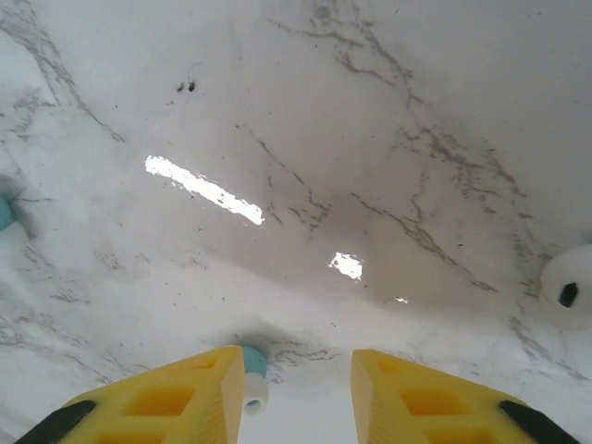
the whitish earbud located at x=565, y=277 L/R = right
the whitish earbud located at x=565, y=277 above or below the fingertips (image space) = above
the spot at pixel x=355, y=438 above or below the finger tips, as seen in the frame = below
